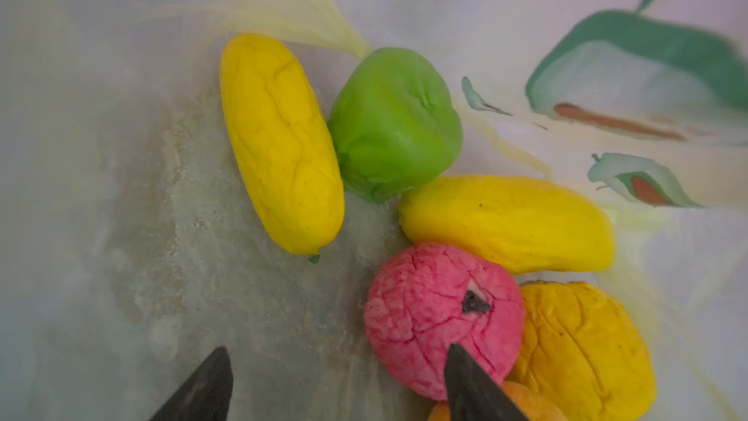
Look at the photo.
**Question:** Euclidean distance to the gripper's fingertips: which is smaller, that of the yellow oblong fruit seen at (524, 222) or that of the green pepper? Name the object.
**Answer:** The green pepper

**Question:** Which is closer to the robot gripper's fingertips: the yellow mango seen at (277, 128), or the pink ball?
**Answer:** The pink ball

